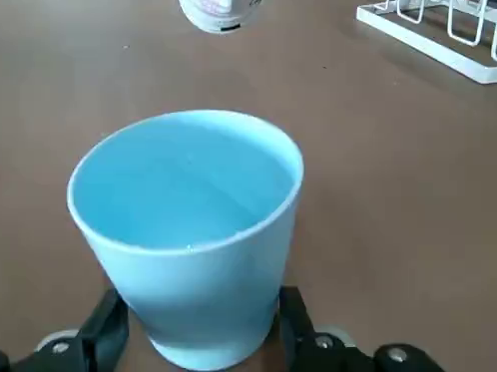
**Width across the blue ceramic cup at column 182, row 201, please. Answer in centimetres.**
7.0

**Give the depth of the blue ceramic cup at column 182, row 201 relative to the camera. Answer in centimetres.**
17.3

